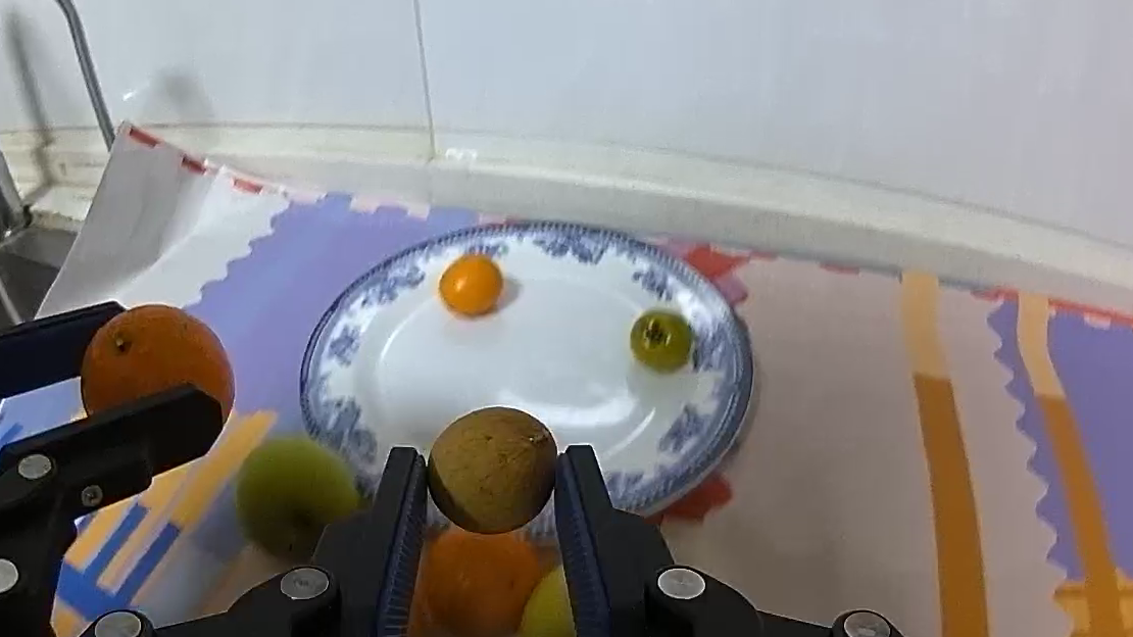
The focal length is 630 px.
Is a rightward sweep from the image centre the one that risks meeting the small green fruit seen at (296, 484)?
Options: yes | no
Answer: no
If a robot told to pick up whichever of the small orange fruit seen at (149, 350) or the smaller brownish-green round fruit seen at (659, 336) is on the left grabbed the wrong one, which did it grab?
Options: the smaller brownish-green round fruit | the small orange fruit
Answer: the smaller brownish-green round fruit
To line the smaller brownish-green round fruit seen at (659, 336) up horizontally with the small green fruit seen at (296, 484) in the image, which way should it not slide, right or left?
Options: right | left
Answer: right
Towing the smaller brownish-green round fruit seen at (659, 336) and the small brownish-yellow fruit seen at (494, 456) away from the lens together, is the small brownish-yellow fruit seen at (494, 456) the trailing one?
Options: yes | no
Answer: yes
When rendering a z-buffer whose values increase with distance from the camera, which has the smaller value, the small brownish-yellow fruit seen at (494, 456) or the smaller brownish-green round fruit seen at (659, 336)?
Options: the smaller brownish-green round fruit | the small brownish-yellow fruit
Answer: the small brownish-yellow fruit
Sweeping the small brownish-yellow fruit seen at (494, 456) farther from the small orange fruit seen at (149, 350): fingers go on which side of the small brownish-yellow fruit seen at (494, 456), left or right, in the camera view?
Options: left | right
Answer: left
